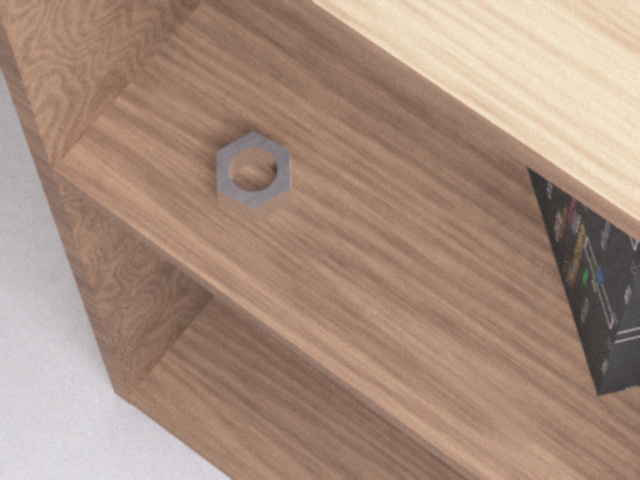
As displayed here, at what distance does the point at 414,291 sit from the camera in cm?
73.9

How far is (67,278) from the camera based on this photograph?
103.5 cm

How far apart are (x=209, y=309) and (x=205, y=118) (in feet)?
0.86

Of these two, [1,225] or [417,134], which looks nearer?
[417,134]

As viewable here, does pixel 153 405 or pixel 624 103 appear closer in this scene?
pixel 624 103

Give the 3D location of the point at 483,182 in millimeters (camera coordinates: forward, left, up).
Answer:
(754, -58, 20)

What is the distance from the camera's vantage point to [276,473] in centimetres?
98.5

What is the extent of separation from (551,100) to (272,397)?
1.767 feet

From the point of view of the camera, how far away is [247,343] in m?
1.01

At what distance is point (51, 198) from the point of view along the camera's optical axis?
2.600ft

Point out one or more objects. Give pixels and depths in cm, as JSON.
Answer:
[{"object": "nut", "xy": [248, 155], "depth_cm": 75.1}]

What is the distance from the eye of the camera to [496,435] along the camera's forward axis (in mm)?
719

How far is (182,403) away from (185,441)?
18 mm

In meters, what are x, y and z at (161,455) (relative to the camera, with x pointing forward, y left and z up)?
(1.000, 0.074, -0.101)

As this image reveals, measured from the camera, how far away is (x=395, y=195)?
753 millimetres

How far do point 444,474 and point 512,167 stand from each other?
26.4 cm

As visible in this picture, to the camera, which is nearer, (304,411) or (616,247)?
(616,247)

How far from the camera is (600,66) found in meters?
0.48
